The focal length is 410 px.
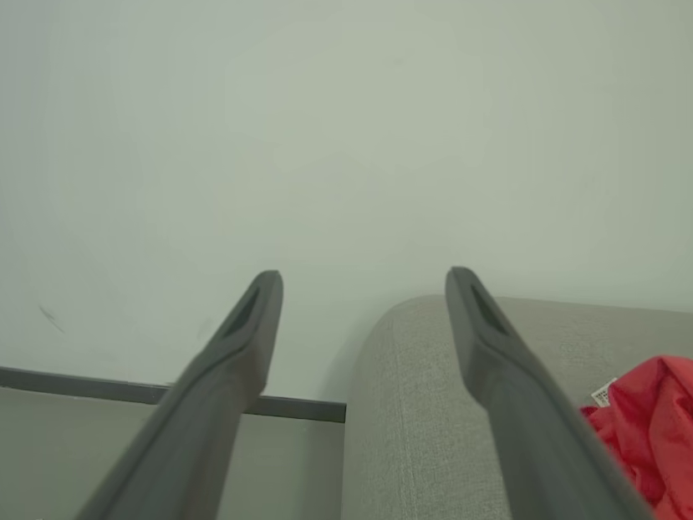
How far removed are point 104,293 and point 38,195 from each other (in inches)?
6.68

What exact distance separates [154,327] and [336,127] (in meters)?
0.44

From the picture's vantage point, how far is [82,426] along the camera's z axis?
0.69 metres

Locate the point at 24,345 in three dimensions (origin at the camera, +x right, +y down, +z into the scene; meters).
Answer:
(-0.559, 0.149, 0.696)

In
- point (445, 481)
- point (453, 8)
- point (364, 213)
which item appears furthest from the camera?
point (364, 213)

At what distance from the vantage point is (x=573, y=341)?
0.43 meters

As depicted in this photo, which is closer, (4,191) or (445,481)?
(445,481)

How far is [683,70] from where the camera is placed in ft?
1.48

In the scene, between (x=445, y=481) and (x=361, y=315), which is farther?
(x=361, y=315)

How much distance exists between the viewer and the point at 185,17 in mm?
465

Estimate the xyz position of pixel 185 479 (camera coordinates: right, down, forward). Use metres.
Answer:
(-0.024, 0.032, 0.060)

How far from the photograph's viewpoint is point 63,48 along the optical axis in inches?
18.98

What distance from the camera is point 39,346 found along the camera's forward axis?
69.5 centimetres

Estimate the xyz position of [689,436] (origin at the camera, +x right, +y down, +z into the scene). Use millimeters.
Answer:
(189, 97, 219)

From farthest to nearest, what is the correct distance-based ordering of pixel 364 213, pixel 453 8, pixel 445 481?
pixel 364 213 > pixel 453 8 > pixel 445 481

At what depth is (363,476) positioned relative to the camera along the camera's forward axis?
0.37 meters

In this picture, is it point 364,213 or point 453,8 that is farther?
point 364,213

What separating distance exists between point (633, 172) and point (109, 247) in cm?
71.9

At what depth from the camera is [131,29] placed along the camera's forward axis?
472mm

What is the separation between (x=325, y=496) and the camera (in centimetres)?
62.5

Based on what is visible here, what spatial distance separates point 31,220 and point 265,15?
445mm

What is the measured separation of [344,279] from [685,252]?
47.0cm

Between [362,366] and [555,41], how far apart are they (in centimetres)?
43.5
